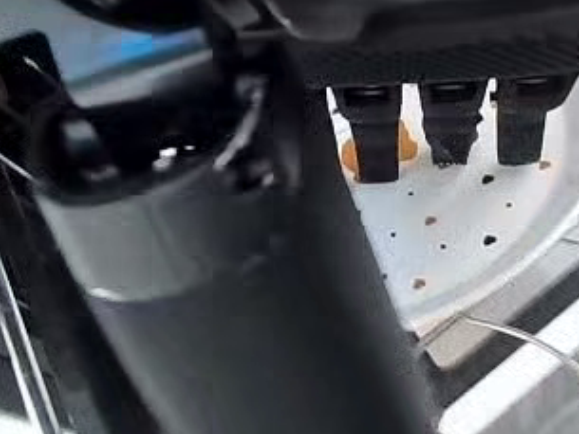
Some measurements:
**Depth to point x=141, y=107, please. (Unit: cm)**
6.3 cm

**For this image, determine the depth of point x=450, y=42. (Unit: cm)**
6.0 cm

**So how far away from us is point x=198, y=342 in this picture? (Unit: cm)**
6.6 cm

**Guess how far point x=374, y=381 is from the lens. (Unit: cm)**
7.4 cm

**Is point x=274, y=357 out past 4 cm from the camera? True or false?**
true

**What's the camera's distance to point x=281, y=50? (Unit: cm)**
6.3 cm

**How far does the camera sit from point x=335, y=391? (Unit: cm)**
7.2 cm

